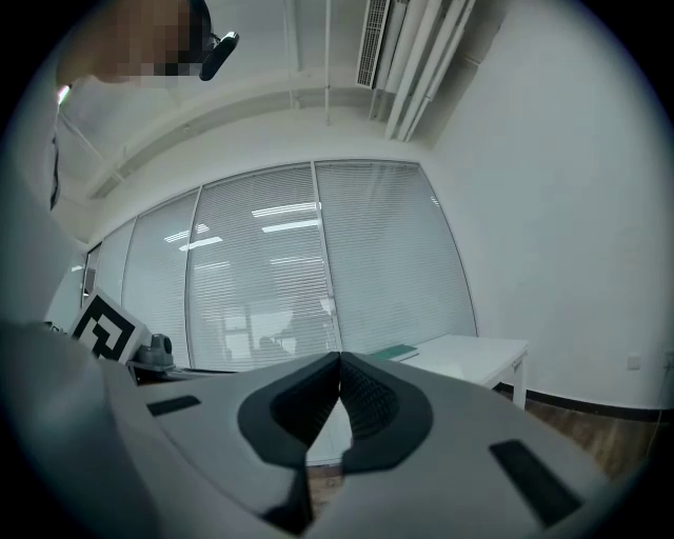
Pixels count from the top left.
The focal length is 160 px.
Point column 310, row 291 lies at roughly 100.2 centimeters from the camera.
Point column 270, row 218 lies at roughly 111.4 centimeters from the camera.
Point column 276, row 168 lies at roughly 123.4 centimeters from the camera.
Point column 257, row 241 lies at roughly 106.3 centimeters from the camera.
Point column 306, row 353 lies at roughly 90.6 centimeters from the camera.
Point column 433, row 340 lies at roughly 95.9 centimeters from the camera.
